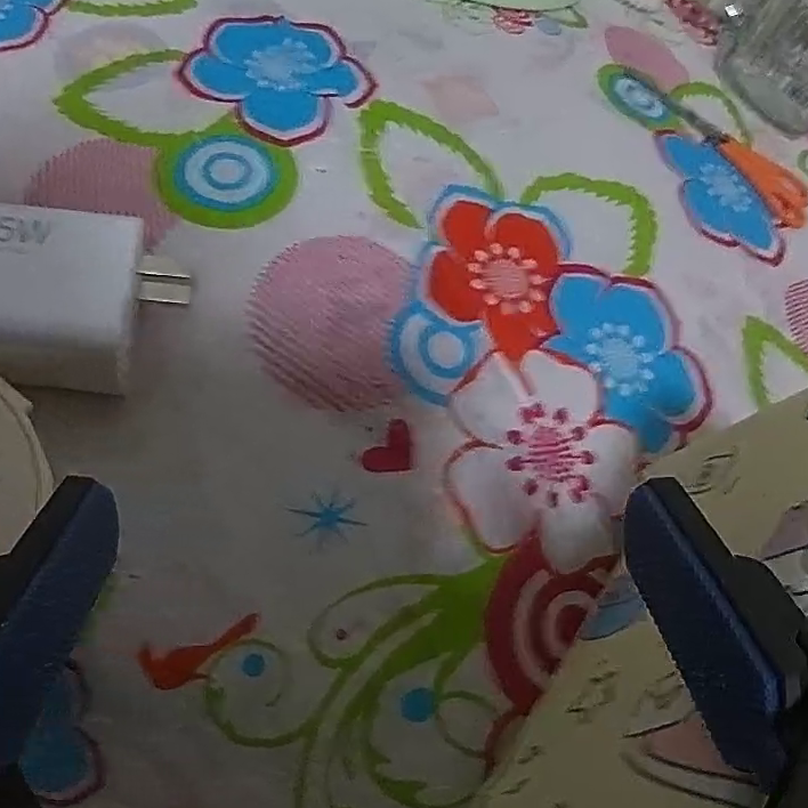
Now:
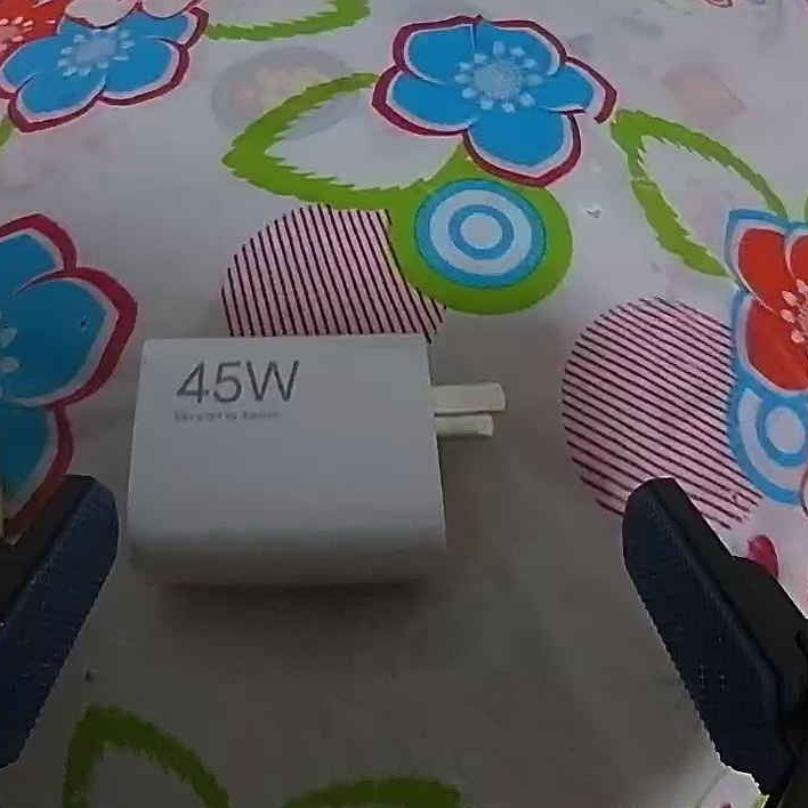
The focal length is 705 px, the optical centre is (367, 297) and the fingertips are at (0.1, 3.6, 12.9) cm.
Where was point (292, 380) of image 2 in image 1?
[46, 234]
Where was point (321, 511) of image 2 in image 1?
[42, 315]
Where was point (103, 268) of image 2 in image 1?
out of view
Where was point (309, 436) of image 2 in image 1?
[47, 270]
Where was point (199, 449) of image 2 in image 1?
out of view
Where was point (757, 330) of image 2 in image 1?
[440, 273]
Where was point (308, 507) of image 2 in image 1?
[35, 311]
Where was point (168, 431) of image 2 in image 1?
out of view
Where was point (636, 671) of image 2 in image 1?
[272, 499]
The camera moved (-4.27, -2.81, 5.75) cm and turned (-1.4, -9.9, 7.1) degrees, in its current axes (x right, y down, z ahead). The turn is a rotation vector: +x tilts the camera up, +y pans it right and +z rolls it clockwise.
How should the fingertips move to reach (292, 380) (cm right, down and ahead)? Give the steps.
In image 1: (46, 234)
Lens distortion: significant, but it mostly cancels in the depth
Corrected for the turn = (46, 234) rotated by (1.4, 9.9, -7.1) degrees = (177, 252)
Shift in y = 252 - 380 = -128 px
Pixels from centre = 252 - 297 = -45 px
Depth = (focal length * move down - pixels from centre * move ahead) / shift = (705 * (-2.81) - (-45) * 5.75) / (-128) = (-1981.05 - (-258.75)) / (-128) = -1722.3 / (-128) = 13.5 cm
Right of the camera = (x - centre x) * depth / focal length = (292 - 367) * 13.5 / 705 = -1.4 cm
Down from the camera = (y - centre y) * depth / focal length = (380 - 297) * 13.5 / 705 = 1.6 cm
Offset = (right, down, depth) - fingertips = (-1.4, 1.6, 13.5) - (0.1, 3.6, 12.9) = (-1.5, -2.0, 0.6) cm
If I closed now, would that point be between the fingertips? no
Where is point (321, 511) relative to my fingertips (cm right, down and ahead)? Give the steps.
In image 1: (42, 315)
Lens distortion: significant, but it mostly cancels in the depth
Corrected for the turn = (42, 315) rotated by (1.4, 9.9, -7.1) degrees = (183, 328)
Shift in y = 328 - 511 = -183 px
Pixels from centre = 328 - 297 = 31 px
Depth = (focal length * move down - pixels from centre * move ahead) / shift = (705 * (-2.81) - 31 * 5.75) / (-183) = (-1981.05 - 178.25) / (-183) = -2159.3 / (-183) = 11.8 cm
Right of the camera = (x - centre x) * depth / focal length = (321 - 367) * 11.8 / 705 = -0.8 cm
Down from the camera = (y - centre y) * depth / focal length = (511 - 297) * 11.8 / 705 = 3.6 cm
Offset = (right, down, depth) - fingertips = (-0.8, 3.6, 11.8) - (0.1, 3.6, 12.9) = (-0.9, 0.0, -1.1) cm
If I closed now, would that point be between the fingertips? yes
